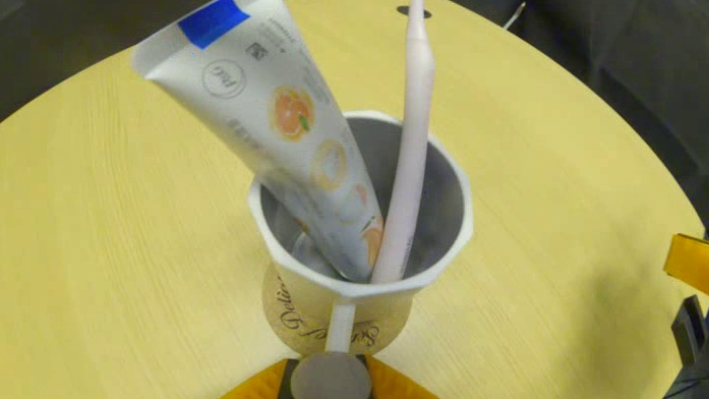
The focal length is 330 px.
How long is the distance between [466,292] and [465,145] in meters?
0.15

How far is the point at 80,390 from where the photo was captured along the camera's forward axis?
0.14 metres

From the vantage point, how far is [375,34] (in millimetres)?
395

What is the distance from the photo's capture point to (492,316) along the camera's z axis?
0.672 ft

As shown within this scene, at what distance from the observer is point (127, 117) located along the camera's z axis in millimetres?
284

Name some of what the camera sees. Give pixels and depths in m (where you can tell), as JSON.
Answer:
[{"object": "cup", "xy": [311, 304]}, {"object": "pink toothbrush", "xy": [414, 112]}, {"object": "toothpaste tube", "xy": [268, 112]}, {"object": "pale yellow wood-grain counter", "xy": [79, 265], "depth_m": 0.192}]

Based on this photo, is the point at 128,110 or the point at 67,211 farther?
the point at 128,110

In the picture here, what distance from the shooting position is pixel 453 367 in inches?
7.12

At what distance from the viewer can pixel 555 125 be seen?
304 millimetres

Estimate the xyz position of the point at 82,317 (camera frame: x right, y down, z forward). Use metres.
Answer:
(-0.209, 0.098, 0.170)

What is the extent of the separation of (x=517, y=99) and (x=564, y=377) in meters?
0.31

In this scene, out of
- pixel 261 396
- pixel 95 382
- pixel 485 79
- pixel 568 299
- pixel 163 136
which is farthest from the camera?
pixel 485 79

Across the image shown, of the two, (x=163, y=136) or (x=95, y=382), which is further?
(x=163, y=136)

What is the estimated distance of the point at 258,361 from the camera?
17.0cm

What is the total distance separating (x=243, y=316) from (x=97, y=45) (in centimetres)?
53.0

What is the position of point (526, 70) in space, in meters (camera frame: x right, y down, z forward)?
(0.224, -0.193, 0.348)

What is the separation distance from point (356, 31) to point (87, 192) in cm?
39.8

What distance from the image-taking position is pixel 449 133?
0.30 m
